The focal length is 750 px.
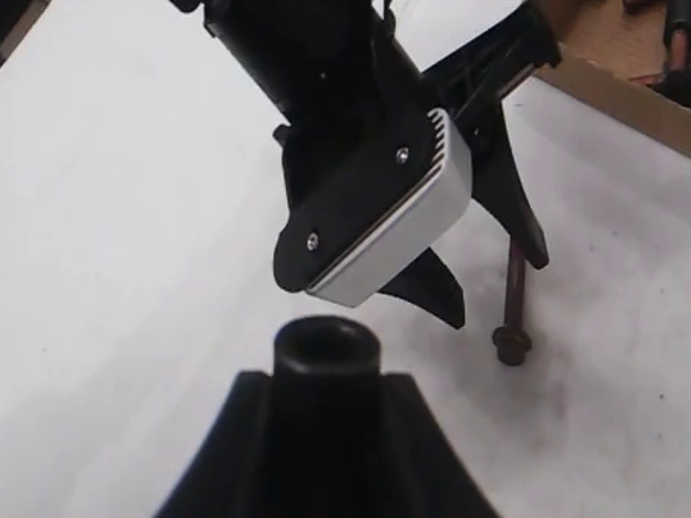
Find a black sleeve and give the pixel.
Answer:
(326, 358)

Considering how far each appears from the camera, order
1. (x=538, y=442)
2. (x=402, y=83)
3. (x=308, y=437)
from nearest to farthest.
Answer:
(x=308, y=437) → (x=402, y=83) → (x=538, y=442)

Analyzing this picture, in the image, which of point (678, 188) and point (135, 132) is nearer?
point (678, 188)

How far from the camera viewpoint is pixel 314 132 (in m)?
0.263

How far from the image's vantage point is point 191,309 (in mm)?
453

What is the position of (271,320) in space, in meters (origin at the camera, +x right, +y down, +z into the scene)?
(-0.041, 0.034, 0.427)

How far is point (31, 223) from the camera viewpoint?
0.547m

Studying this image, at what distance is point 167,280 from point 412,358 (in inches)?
6.76

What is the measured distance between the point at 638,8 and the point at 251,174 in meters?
0.246

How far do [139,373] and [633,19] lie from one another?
0.345 meters

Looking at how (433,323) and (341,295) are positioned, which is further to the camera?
(433,323)

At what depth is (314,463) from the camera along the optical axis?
105 mm

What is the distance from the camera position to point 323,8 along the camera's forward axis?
25.7 centimetres

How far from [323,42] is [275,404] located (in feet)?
0.593

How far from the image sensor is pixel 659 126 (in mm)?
363

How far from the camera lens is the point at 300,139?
0.267m

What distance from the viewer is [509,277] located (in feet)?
1.225

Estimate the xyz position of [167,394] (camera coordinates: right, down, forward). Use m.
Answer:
(-0.100, 0.076, 0.436)
